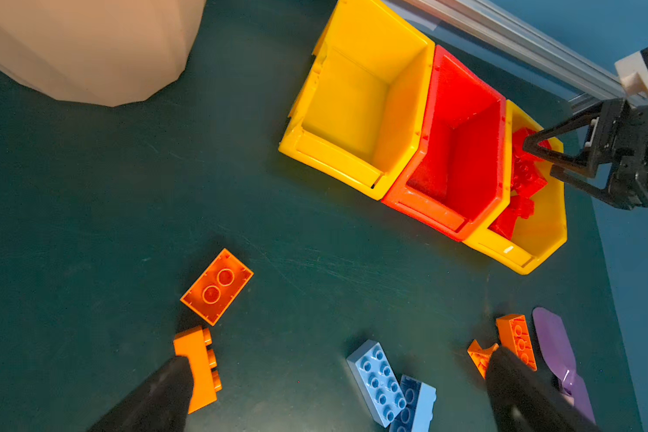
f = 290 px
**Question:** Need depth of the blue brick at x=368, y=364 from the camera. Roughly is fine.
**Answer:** about 28 centimeters

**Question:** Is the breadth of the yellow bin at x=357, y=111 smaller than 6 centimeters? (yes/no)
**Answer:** no

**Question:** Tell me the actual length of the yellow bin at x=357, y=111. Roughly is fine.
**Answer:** about 18 centimeters

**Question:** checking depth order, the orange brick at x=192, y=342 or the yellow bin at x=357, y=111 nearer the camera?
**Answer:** the orange brick

